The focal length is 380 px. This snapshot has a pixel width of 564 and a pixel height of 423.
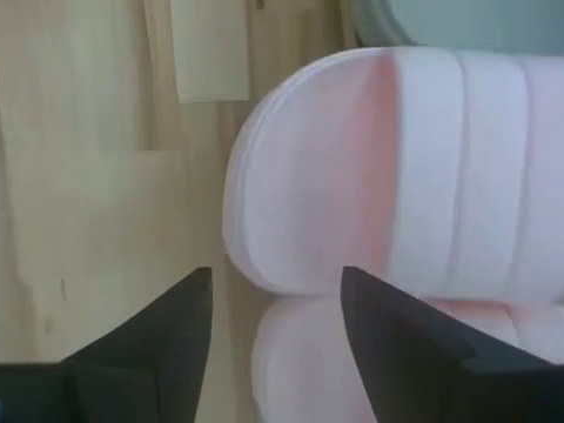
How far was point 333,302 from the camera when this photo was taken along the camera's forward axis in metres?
0.163

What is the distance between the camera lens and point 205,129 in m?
0.212

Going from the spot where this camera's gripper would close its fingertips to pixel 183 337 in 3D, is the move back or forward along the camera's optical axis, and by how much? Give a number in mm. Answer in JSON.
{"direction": "back", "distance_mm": 40}

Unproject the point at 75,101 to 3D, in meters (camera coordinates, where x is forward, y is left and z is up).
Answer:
(0.192, 0.109, 0.058)

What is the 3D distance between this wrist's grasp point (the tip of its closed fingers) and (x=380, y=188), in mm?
54

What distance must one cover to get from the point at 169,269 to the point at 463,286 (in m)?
0.147

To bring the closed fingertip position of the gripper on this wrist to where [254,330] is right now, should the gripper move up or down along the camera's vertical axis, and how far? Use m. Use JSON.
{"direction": "down", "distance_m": 0.053}

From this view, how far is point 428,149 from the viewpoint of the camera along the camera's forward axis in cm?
13.2

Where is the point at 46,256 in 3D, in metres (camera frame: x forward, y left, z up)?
(0.193, 0.127, -0.024)

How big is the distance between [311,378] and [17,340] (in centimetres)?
15.8

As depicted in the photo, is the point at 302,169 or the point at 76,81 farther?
the point at 76,81

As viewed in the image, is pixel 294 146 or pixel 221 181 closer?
pixel 294 146

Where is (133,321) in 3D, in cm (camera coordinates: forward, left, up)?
(6.9, 2.8, -2.1)

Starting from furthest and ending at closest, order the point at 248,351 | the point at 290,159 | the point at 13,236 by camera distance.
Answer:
the point at 248,351, the point at 13,236, the point at 290,159

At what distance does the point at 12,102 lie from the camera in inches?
7.21

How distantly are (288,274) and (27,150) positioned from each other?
6.00 inches

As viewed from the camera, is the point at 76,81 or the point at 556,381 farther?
the point at 76,81

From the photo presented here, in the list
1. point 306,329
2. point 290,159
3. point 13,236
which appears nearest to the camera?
point 290,159

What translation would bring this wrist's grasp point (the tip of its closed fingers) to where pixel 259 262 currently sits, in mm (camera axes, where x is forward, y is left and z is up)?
(26, 9, 1)

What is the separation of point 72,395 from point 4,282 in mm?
202

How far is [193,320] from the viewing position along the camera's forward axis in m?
0.076

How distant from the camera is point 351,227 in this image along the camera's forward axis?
15.0 centimetres

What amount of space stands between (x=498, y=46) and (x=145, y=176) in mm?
189

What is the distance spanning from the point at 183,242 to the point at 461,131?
0.485 ft

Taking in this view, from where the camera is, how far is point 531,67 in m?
0.144

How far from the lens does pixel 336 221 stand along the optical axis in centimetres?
15.0

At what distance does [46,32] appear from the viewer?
185 mm
